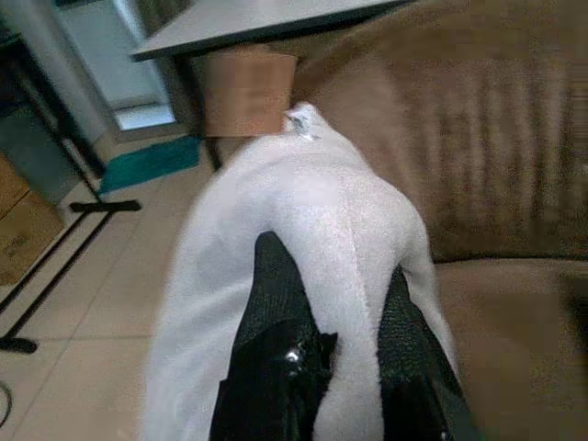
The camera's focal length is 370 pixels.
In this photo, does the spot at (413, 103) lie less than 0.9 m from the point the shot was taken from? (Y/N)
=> Y.
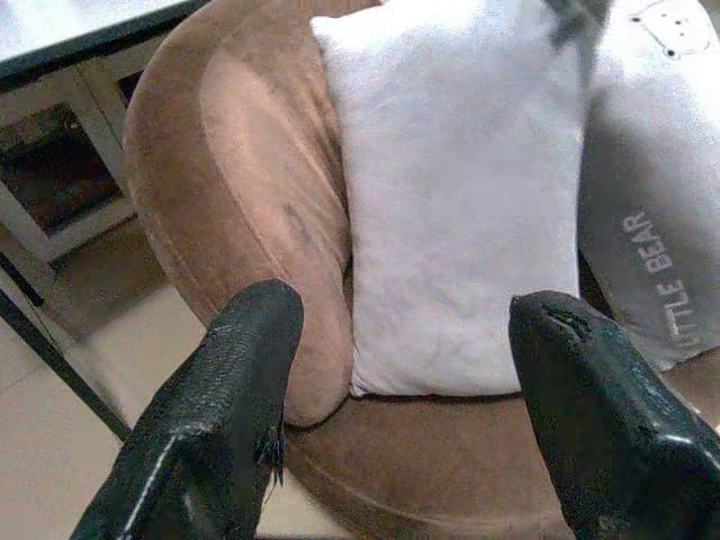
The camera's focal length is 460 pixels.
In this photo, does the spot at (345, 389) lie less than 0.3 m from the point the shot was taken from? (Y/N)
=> N.
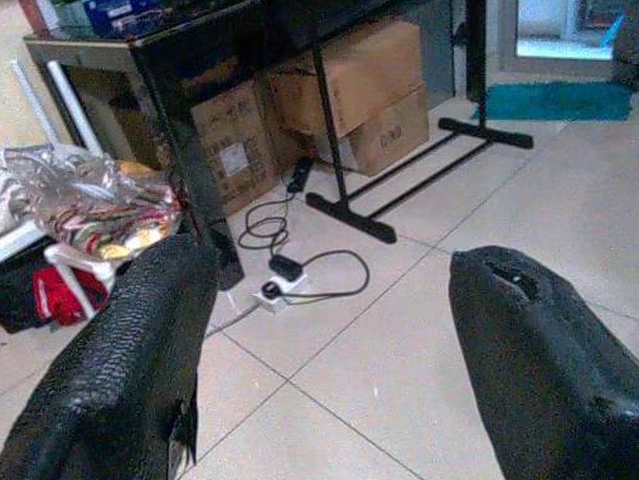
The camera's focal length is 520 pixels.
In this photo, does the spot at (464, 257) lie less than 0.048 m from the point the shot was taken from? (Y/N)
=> N.
